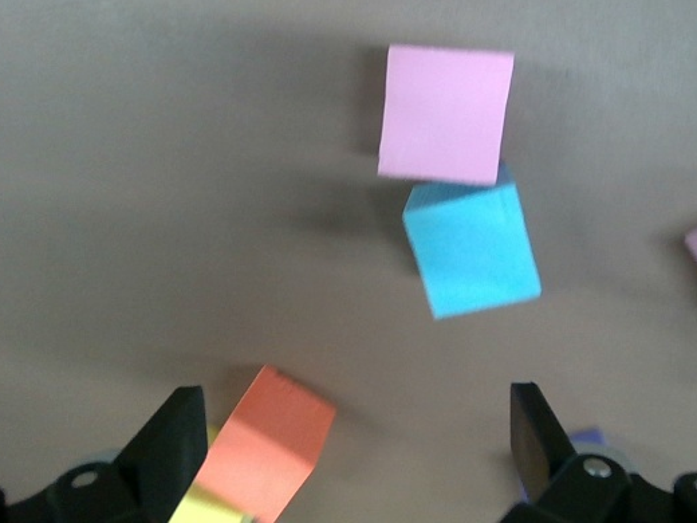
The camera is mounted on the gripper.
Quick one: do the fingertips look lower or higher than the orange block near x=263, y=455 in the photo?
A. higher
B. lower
A.
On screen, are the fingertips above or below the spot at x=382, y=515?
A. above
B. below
A.
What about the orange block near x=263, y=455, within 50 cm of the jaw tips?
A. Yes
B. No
A.
